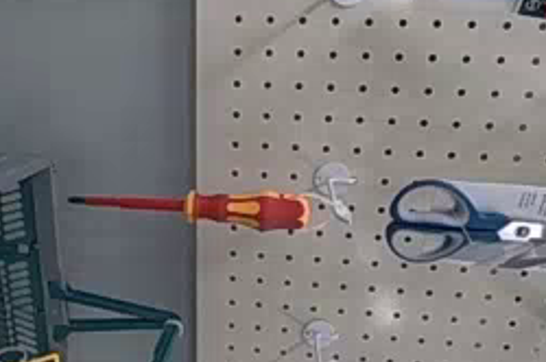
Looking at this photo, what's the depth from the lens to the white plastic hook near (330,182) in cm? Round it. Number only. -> 44
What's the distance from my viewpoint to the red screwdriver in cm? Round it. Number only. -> 38
